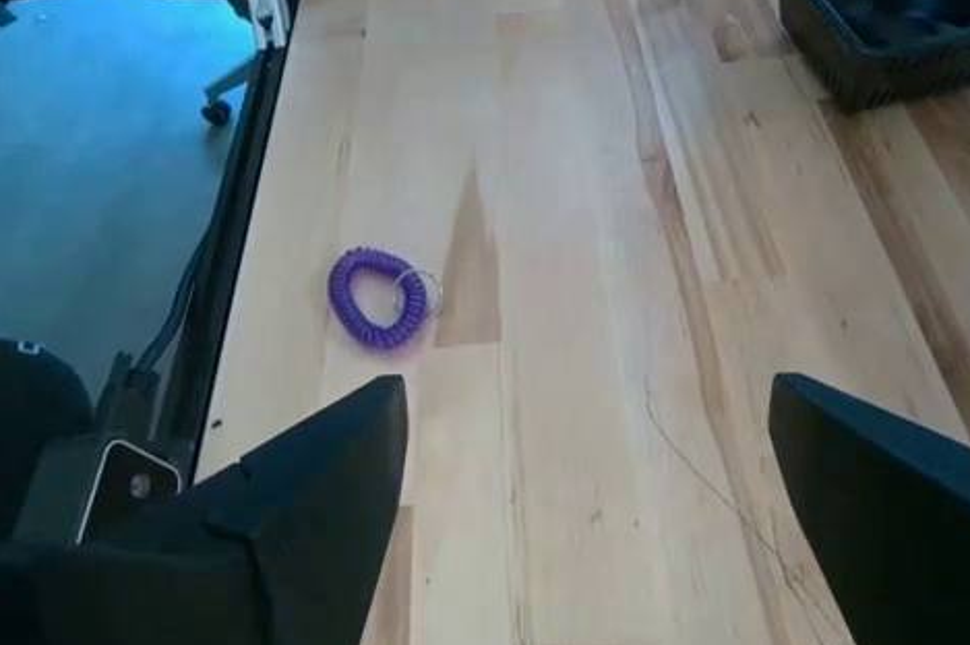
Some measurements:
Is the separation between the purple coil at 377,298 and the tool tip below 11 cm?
nope
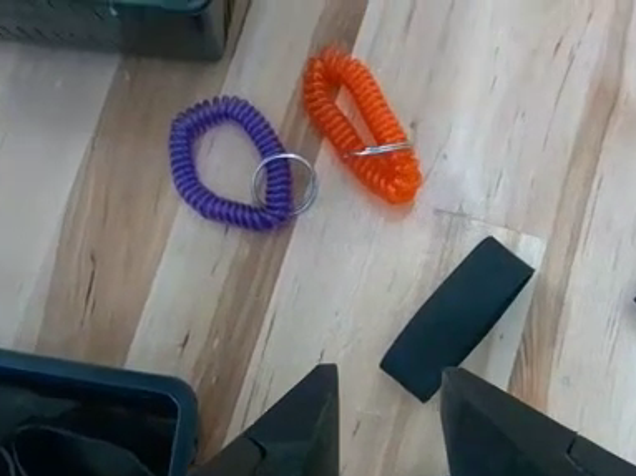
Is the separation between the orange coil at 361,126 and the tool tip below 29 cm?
yep
